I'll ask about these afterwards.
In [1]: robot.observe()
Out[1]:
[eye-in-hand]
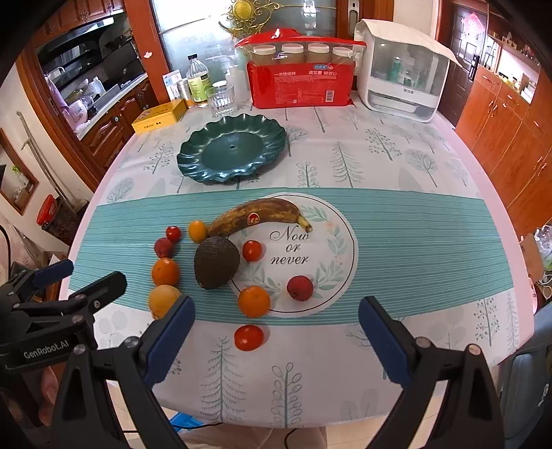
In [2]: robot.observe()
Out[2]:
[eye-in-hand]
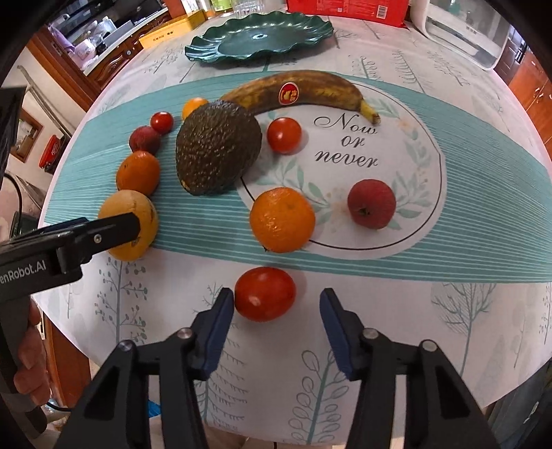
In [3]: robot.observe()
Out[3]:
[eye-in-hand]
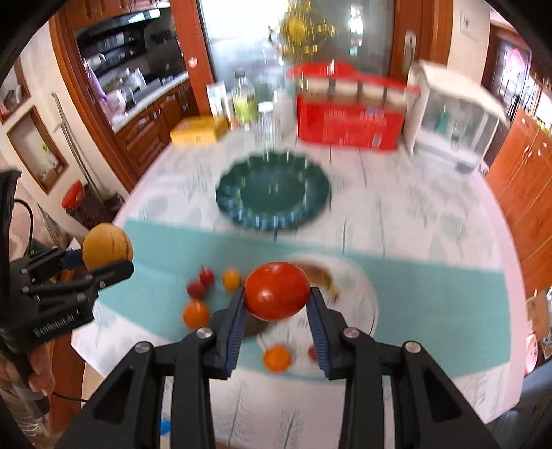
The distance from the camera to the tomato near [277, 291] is 10.3 cm.
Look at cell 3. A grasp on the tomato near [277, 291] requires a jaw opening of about 3.4 cm.
